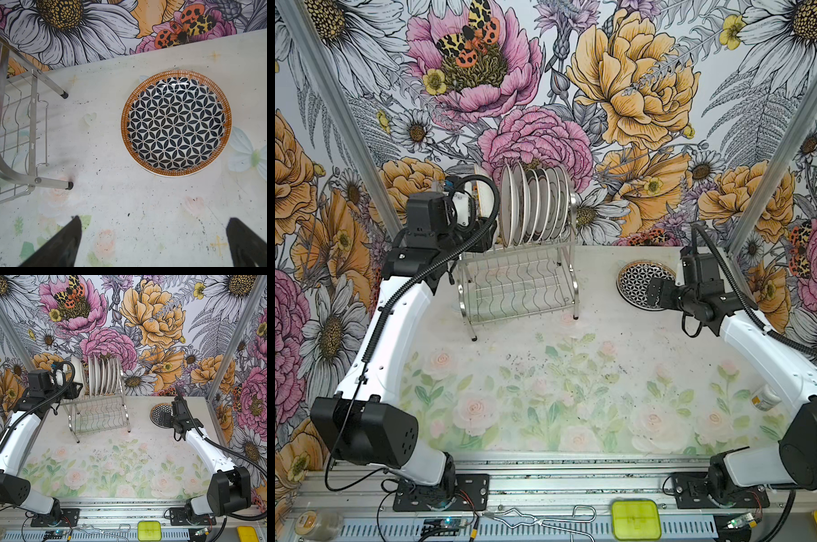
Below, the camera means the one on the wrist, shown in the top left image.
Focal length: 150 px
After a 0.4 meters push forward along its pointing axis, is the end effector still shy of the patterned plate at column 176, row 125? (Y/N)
N.

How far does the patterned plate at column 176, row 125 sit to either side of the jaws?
Right: 48 millimeters.

